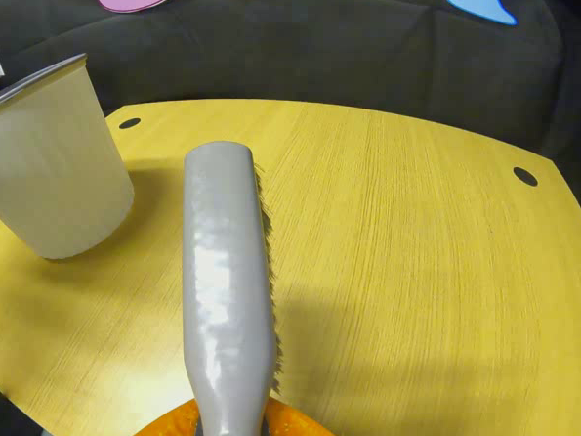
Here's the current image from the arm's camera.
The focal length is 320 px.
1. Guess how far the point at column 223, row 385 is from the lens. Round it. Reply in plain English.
About 0.09m from the camera.
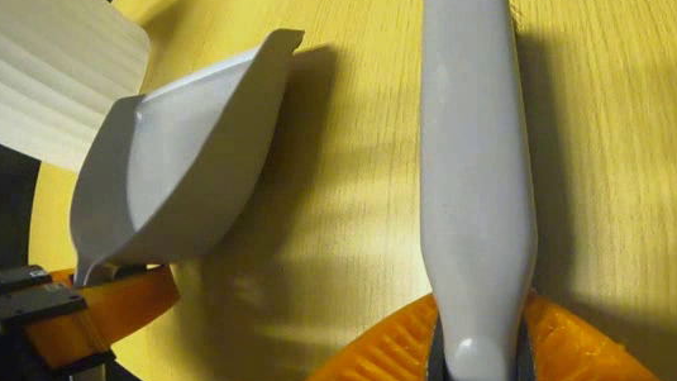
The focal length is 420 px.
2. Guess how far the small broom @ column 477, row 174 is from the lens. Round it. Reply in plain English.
About 0.11m from the camera.
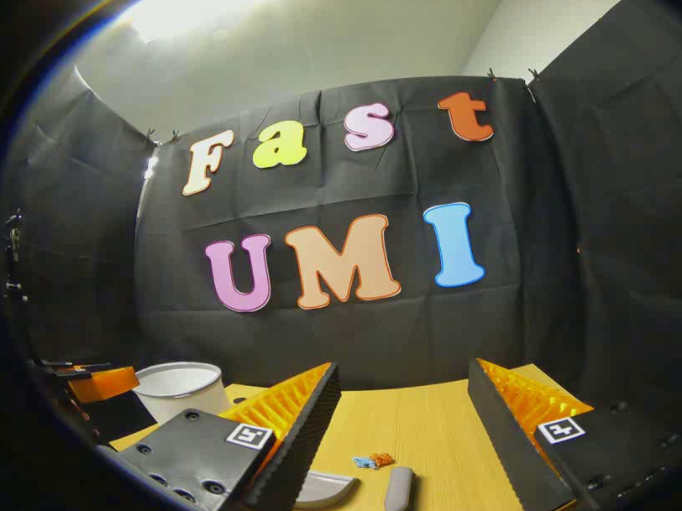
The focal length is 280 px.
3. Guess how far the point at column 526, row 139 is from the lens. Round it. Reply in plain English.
About 0.76m from the camera.
